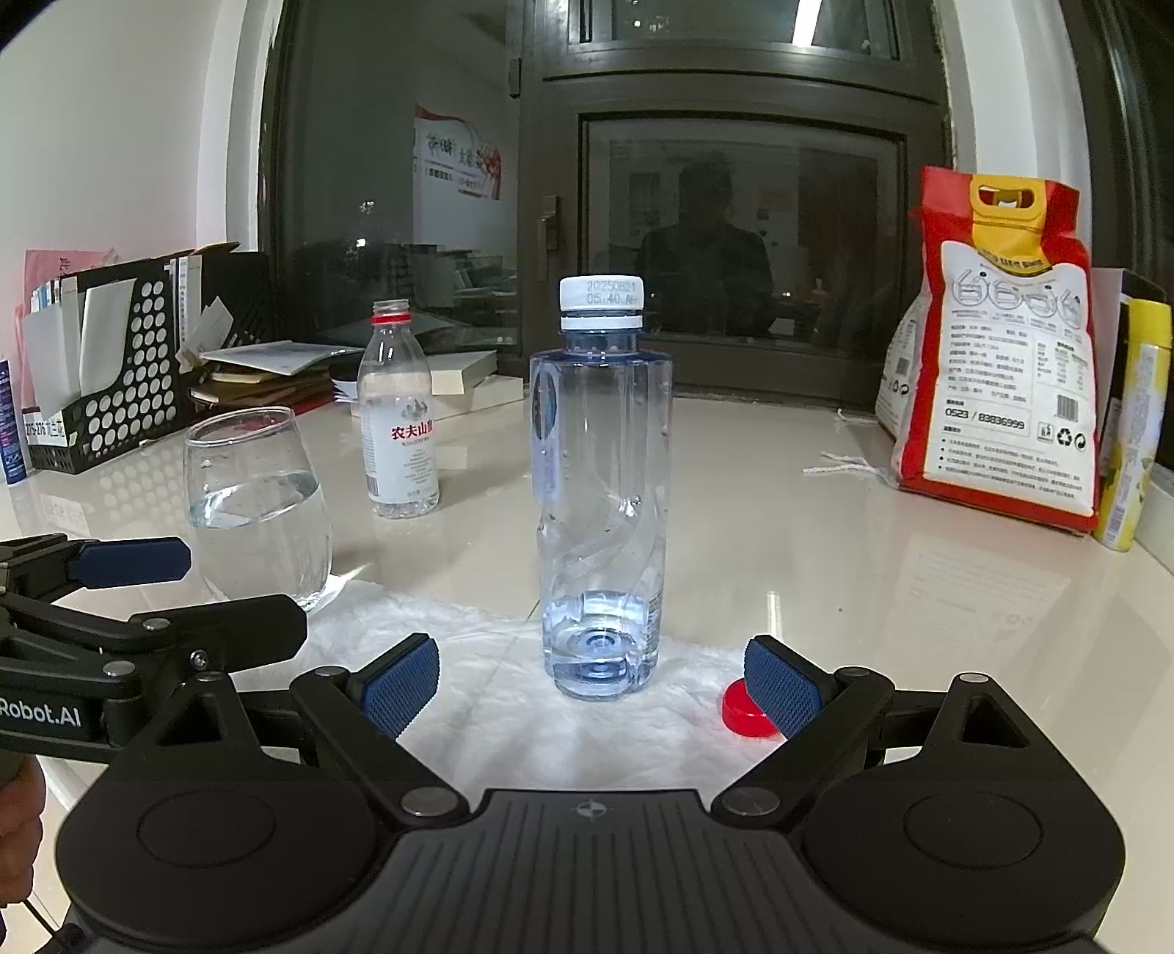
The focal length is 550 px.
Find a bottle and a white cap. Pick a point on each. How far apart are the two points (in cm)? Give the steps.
Bottle: pixel (601, 395), depth ≈ 19.7 cm
White cap: pixel (596, 303), depth ≈ 19.0 cm
Difference in the image plane ≈ 3.4 cm
Depth difference = 19.7 − 19.0 = 0.7 cm
Distance = √(difference in the image plane² + depth difference²) = √(3.4² + 0.7²) = 3.5 cm
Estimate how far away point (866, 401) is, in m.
0.807
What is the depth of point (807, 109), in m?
0.636
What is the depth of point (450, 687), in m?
0.250
